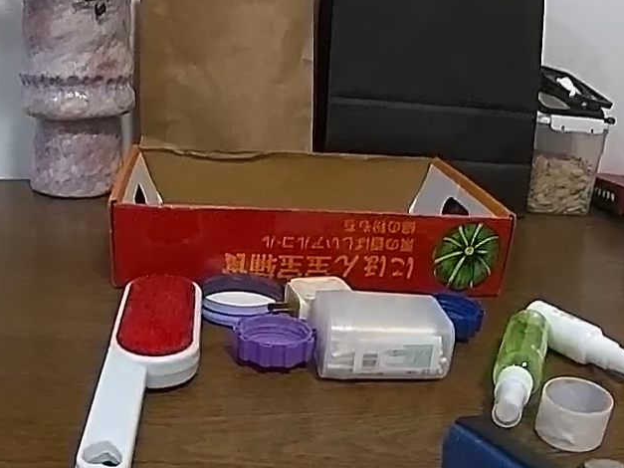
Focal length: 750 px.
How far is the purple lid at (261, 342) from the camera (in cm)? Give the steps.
True size ≈ 5.0 cm
Edge pixels: (234, 342), (313, 342)
Apparent size = 313 - 234 = 79 px
Distance = focal length * true size / apparent size = 750 * 5.0 / 79 = 47.5 cm
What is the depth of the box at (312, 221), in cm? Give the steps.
True size ≈ 32.8 cm
Edge pixels: (109, 216), (513, 227)
Apparent size = sqrt((513 - 109)^2 + (227 - 216)^2) = 404 px
Distance = focal length * true size / apparent size = 750 * 32.8 / 404 = 60.9 cm
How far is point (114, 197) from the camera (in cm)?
58.4
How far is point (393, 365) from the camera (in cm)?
44.9
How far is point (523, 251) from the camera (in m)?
0.719
